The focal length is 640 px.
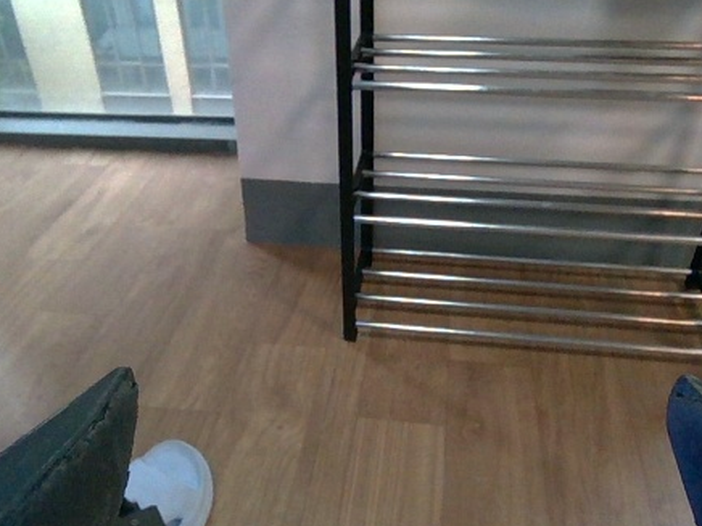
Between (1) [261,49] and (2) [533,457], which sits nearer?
(2) [533,457]

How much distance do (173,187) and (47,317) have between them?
44.5cm

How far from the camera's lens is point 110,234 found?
1.162 metres

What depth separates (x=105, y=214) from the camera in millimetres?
1222

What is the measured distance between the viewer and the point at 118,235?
3.790 ft

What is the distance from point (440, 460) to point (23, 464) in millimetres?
685

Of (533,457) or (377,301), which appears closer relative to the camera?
(533,457)

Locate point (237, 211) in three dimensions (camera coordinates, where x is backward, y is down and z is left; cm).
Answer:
(-122.5, -9.9, 21.7)

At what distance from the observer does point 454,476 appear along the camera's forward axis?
0.700 meters

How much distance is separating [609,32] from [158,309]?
735 mm

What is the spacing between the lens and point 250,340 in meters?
0.888

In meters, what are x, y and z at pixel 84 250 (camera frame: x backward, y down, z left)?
(-1.115, -0.023, 0.464)

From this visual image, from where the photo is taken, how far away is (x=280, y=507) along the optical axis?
0.677m

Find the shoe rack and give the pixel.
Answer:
(561, 176)

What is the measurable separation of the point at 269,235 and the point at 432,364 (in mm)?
430

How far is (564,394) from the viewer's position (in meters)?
0.790

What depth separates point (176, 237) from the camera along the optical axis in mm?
1143

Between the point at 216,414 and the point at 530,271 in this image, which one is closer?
the point at 216,414
